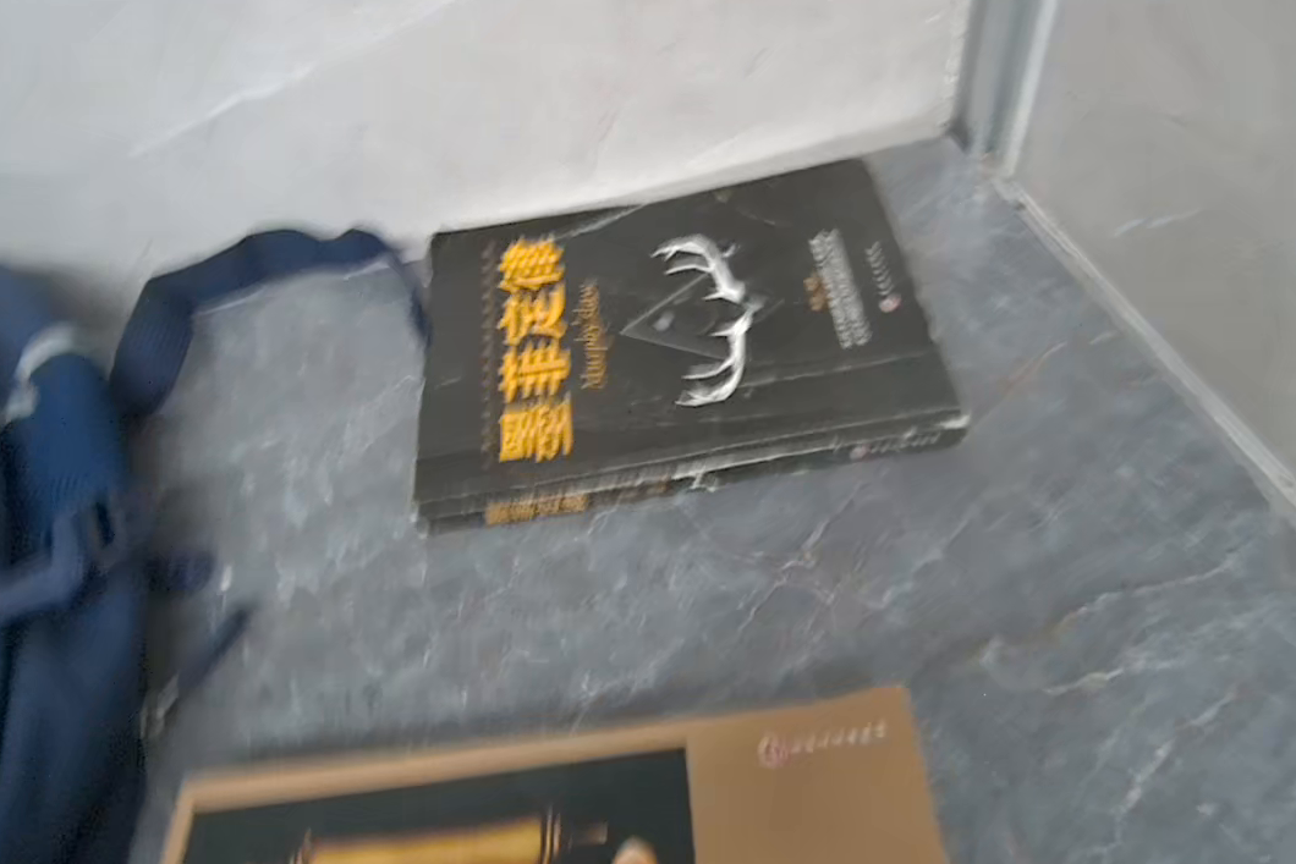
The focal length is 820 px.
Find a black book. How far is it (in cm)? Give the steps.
Location: (676, 344)
Endpoints: (423, 388), (917, 300)
Size in pixels = sqrt((917 - 423)^2 + (388 - 300)^2) = 502 px
True size ≈ 20.1 cm
Distance from the camera = focal length * true size / size in pixels = 820 * 20.1 / 502 = 32.8 cm
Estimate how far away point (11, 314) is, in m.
0.335
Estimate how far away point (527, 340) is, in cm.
34.2
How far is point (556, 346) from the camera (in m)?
0.338
